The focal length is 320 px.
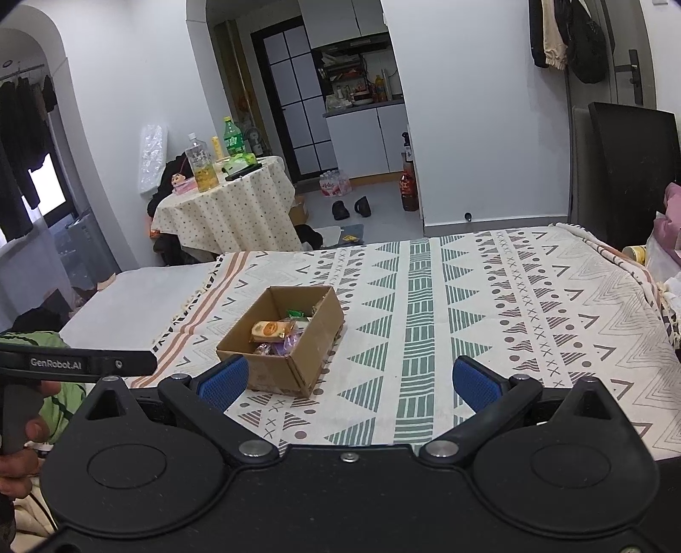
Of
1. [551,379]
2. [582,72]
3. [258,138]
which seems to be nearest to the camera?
[551,379]

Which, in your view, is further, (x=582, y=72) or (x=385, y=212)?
(x=385, y=212)

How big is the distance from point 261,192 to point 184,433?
47.50 inches

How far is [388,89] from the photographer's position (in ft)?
9.24

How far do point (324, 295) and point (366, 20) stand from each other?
2863 mm

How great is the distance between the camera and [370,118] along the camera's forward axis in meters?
2.62

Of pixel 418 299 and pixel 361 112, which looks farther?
pixel 361 112

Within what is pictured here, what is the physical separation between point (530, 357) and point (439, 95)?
4.737 feet

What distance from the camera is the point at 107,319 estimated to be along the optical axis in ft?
3.11

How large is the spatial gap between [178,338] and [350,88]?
2962 millimetres

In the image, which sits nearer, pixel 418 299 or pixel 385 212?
pixel 418 299

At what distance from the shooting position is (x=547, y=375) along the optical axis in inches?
16.06

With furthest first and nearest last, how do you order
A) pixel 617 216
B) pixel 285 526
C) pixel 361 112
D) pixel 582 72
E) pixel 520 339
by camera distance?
pixel 361 112 > pixel 582 72 > pixel 617 216 > pixel 520 339 > pixel 285 526

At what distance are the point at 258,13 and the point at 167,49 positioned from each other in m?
1.88

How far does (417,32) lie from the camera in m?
1.22

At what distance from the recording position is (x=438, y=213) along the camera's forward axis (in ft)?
5.90

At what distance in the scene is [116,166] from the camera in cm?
143.1

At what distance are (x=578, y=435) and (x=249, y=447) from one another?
0.07 metres

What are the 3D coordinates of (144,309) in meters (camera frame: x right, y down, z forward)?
(-0.707, 0.104, 0.929)

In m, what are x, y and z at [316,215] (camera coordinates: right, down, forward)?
(-0.276, -0.534, 2.599)

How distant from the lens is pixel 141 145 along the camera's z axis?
159.7cm

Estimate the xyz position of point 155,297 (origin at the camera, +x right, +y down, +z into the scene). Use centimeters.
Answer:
(-69.5, 6.5, 98.6)

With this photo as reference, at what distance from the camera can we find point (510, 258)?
2.272 feet
